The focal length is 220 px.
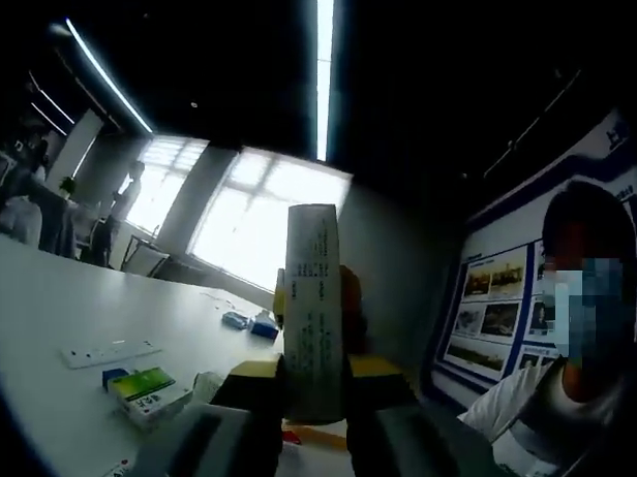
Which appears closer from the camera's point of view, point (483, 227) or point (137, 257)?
point (137, 257)

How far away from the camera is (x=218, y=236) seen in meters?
2.729

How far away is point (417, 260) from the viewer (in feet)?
8.197

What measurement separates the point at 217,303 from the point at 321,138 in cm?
189.2

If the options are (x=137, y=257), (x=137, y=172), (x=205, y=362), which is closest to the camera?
(x=205, y=362)

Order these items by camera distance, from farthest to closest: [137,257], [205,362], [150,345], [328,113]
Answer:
[328,113], [137,257], [205,362], [150,345]

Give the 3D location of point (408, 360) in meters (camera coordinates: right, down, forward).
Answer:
(1.079, 1.426, 2.143)

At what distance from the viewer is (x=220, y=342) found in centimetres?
64.7

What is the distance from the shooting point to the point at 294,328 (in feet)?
0.327

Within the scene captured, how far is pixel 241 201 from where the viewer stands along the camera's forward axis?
286.4cm

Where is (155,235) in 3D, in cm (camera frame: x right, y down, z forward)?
(-249.4, -9.3, 269.9)

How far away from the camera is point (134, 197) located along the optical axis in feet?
7.149

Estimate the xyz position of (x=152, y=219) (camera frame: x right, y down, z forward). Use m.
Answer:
(-2.683, -0.370, 2.814)

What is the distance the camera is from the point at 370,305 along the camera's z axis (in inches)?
93.43

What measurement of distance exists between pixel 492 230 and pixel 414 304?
4.121 feet

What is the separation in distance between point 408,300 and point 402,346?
549mm

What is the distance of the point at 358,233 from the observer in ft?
8.634

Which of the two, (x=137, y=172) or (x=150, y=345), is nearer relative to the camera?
(x=150, y=345)

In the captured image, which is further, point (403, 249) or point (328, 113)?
point (403, 249)

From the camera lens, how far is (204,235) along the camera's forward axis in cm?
274.1

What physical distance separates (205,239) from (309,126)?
2.063m

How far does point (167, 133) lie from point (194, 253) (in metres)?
2.897

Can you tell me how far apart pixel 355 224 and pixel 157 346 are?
247.5 cm
